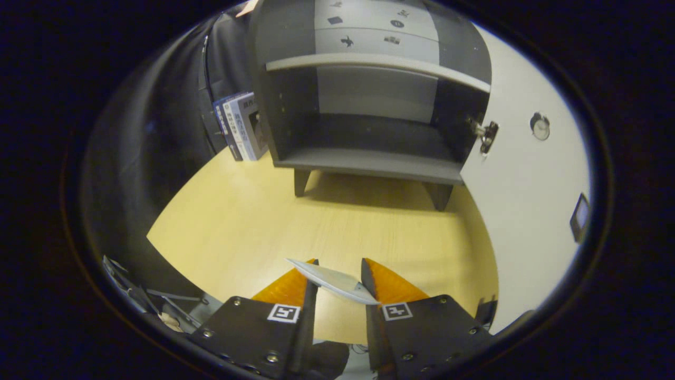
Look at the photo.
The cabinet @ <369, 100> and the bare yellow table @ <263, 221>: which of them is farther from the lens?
The cabinet.
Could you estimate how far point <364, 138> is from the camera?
35.7 cm.
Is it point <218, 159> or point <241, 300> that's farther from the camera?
Point <218, 159>.
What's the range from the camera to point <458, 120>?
26.9 cm.
